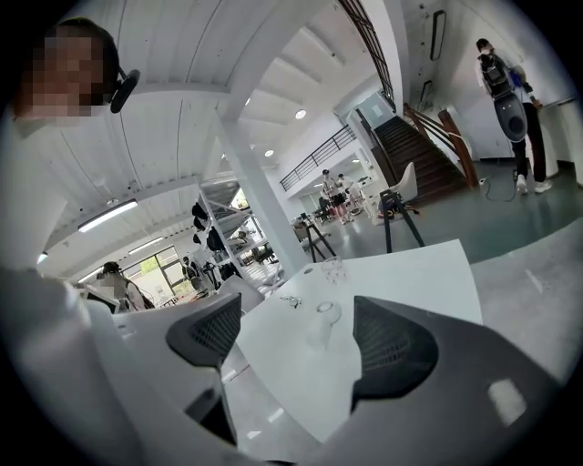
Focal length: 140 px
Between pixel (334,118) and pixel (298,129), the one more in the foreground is pixel (334,118).
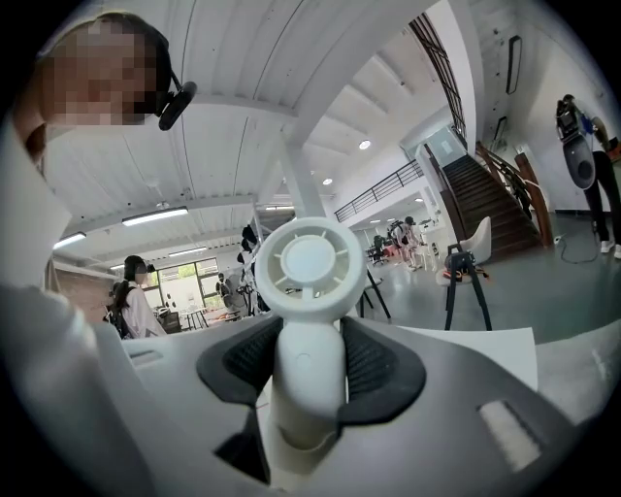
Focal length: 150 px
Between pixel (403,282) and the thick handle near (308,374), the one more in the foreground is the thick handle near (308,374).
